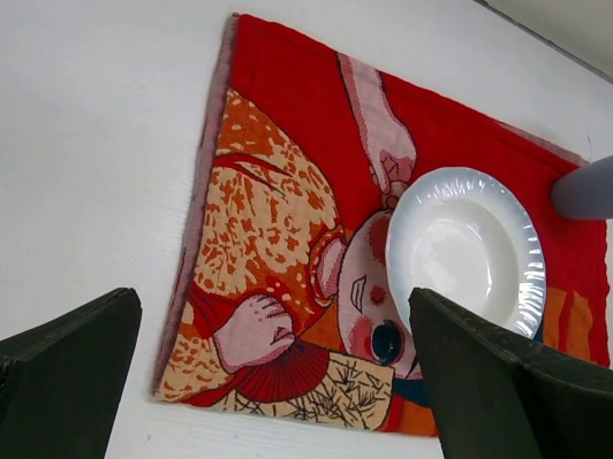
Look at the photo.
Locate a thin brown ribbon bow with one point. No thin brown ribbon bow visible.
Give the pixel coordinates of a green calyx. Not in this picture.
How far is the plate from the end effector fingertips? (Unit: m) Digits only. 0.391
